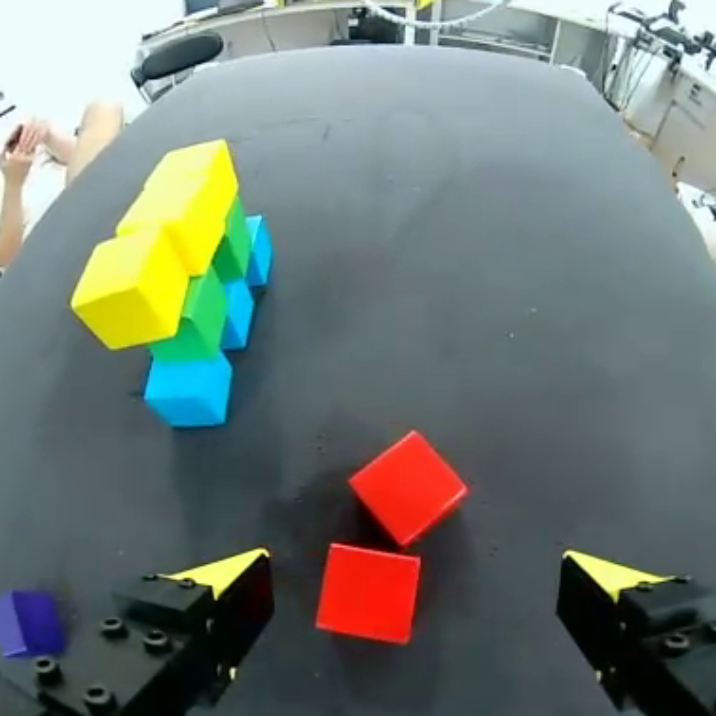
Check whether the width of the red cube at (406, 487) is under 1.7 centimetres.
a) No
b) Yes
a)

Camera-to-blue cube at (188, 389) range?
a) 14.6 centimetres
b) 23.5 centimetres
a)

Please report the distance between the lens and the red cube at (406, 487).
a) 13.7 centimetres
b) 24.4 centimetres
a)

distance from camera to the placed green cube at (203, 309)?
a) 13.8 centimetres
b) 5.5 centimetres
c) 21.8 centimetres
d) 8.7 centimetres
a)

